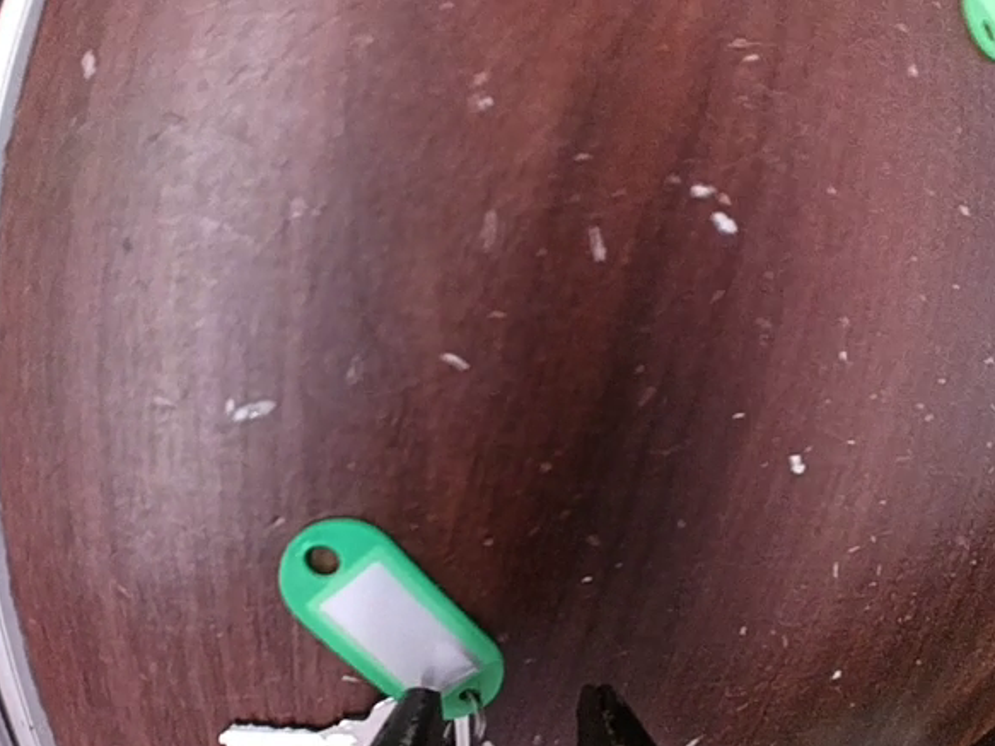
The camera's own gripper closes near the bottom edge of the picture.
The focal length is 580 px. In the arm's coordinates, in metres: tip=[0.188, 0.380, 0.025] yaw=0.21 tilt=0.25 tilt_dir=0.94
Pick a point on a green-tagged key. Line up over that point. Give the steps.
Green-tagged key: pixel (350, 584)
Where the gripper would land: (497, 670)
Offset right in the image ≈ -0.025 m
Offset up in the image ≈ 0.023 m
Image right, in the arm's axes = (cos(yaw), sin(yaw)) = (cos(0.21), sin(0.21)) = (0.978, 0.208)
Image up, in the arm's axes = (-sin(yaw), cos(yaw)) = (-0.208, 0.978)
Move = offset right × image right + offset up × image up = -0.025 × (0.978, 0.208) + 0.023 × (-0.208, 0.978) = (-0.029, 0.017) m
New position = tip + move = (0.188, 0.380) + (-0.029, 0.017) = (0.159, 0.397) m
Distance to move = √((-0.029)² + 0.017²) = 0.034 m
Already lined up (within 0.02 m)? 0.034 ≥ 0.02, so no
